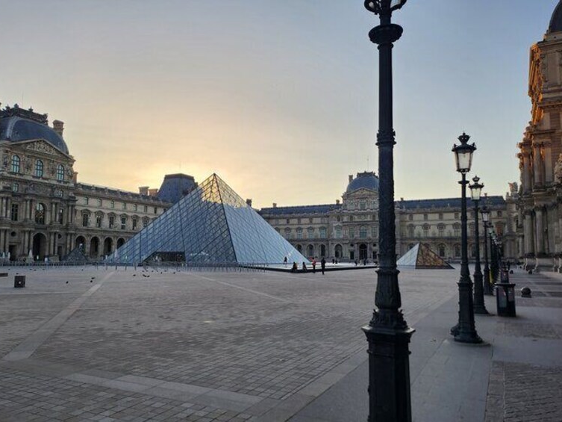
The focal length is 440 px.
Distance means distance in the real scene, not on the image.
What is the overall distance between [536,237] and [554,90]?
10.9 meters

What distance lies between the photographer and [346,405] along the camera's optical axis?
3988 millimetres

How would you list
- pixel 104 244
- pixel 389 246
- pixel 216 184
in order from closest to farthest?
pixel 389 246
pixel 216 184
pixel 104 244

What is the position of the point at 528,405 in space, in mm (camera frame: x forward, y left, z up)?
(4124, -2271, -1780)

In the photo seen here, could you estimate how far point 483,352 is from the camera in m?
6.36

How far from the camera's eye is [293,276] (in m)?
26.1

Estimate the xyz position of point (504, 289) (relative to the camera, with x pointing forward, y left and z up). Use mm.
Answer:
(9788, -4876, -1708)

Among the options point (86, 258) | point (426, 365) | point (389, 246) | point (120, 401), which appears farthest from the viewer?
point (86, 258)

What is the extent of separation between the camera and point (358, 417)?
3.72 metres

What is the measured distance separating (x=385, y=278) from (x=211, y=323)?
5.71 metres

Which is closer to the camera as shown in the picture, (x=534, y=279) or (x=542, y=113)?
(x=534, y=279)

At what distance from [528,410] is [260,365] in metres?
2.78

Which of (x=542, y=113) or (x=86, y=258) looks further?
(x=86, y=258)

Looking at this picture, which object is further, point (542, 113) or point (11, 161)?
point (11, 161)

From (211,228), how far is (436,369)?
33.4m

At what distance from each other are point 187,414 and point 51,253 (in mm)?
62284

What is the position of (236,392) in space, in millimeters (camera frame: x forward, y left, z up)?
(4327, 432, -1774)

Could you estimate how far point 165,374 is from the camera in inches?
193

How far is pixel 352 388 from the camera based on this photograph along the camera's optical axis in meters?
4.51

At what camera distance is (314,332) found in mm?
7559

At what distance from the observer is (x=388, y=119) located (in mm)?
3520

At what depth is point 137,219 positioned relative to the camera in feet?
250

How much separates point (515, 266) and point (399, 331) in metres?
56.3
